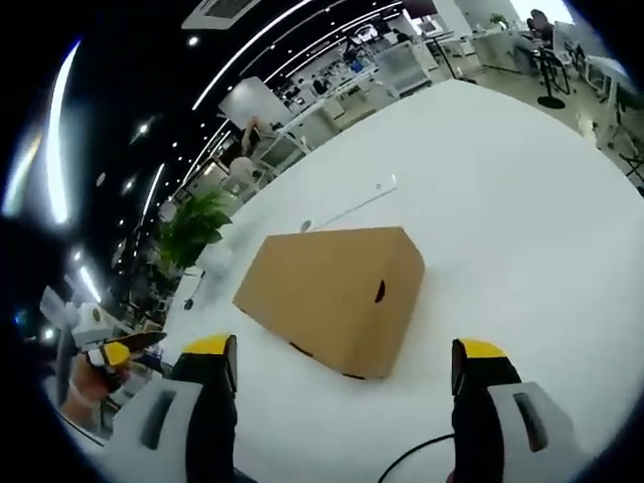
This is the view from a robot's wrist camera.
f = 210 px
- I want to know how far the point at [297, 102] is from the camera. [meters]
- I'd say 4.474 m.
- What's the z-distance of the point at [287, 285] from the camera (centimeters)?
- The camera is 27.9 cm from the point at [287, 285].
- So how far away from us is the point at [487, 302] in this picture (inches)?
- Estimated at 7.4 in.
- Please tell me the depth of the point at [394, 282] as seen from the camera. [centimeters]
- Depth: 19.6 cm.
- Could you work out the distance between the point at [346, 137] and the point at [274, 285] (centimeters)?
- 71.4 cm or so.
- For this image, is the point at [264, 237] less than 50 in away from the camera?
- yes
